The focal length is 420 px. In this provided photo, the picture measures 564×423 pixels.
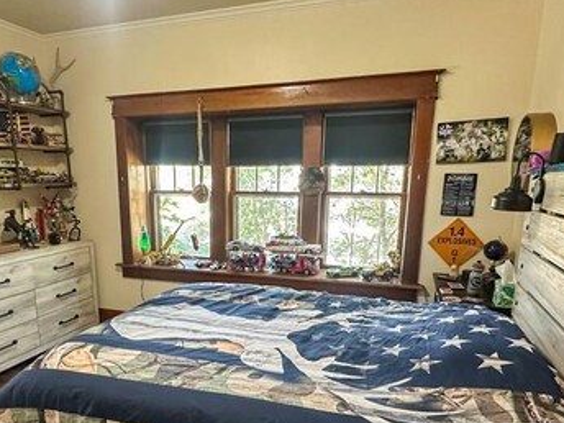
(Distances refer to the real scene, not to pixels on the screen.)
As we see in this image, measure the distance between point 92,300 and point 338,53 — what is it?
117 inches

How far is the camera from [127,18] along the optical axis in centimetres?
346

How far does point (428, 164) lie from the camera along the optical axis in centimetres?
307

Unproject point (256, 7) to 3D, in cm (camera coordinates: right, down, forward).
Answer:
(-21, -143, 329)

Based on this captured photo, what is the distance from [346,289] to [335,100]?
54.2 inches

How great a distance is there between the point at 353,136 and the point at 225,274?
1.47m

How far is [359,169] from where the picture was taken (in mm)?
3386

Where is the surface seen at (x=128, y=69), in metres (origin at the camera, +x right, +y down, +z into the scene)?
(-1.30, -1.14, 3.60)

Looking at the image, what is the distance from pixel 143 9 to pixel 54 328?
2.61 metres

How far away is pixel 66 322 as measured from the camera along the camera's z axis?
3.38 m

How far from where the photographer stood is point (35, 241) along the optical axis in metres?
3.31

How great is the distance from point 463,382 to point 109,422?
118 centimetres

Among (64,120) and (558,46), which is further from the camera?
(64,120)

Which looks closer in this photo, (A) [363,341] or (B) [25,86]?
(A) [363,341]

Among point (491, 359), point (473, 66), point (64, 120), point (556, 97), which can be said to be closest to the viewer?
point (491, 359)

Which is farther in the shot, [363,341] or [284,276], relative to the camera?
[284,276]

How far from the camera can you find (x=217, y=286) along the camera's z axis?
2.59 m

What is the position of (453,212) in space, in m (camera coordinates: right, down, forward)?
(1.17, 0.04, 3.04)

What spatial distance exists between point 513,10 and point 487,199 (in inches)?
44.7

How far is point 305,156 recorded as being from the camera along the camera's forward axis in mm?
3360

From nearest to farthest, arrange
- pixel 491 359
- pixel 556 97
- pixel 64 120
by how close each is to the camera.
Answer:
1. pixel 491 359
2. pixel 556 97
3. pixel 64 120

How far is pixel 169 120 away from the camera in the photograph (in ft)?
12.1

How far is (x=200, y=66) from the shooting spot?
344 cm
